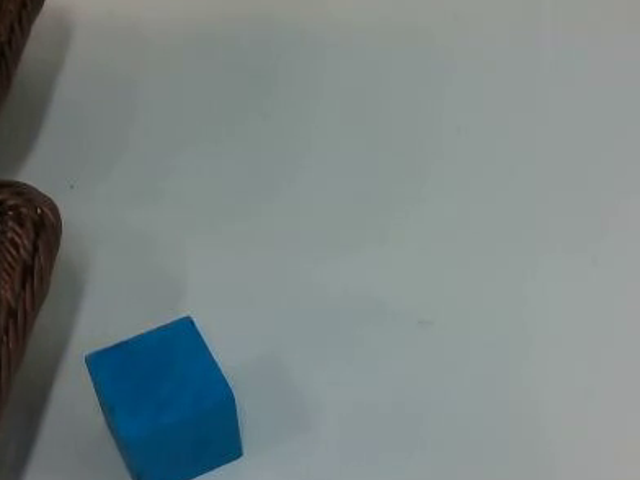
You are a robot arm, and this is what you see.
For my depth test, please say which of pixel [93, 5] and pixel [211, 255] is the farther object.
pixel [93, 5]
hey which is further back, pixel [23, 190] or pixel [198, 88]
pixel [198, 88]
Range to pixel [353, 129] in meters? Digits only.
0.596
